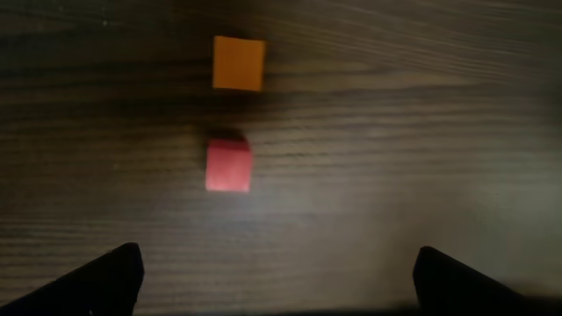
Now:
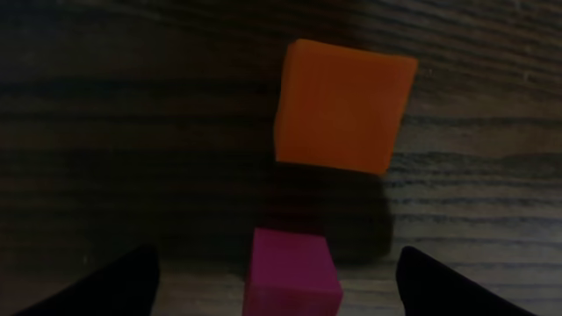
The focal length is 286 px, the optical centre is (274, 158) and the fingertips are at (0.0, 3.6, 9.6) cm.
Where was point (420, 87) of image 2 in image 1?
[281, 57]
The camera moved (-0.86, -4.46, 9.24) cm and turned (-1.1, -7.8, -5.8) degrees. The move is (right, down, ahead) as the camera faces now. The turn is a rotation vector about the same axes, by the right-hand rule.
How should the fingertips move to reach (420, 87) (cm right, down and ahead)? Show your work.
In image 1: (281, 57)
Lens distortion: small
Corrected for the turn = (281, 57) rotated by (1.1, 7.8, 5.8) degrees = (331, 52)
Shift in x = 331 - 420 = -89 px
Pixels from centre = 331 - 274 = 57 px
Depth = (focal length * move right - pixels from centre * move ahead) / shift = (286 * (-0.86) - 57 * 9.24) / (-89) = (-245.96 - 526.68) / (-89) = -772.64 / (-89) = 8.7 cm
Right of the camera = (x - centre x) * depth / focal length = (420 - 274) * 8.7 / 286 = 4.4 cm
Down from the camera = (y - centre y) * depth / focal length = (87 - 158) * 8.7 / 286 = -2.2 cm
Offset = (right, down, depth) - fingertips = (4.4, -2.2, 8.7) - (0.0, 3.6, 9.6) = (4.4, -5.8, -0.9) cm
Between the fingers? no
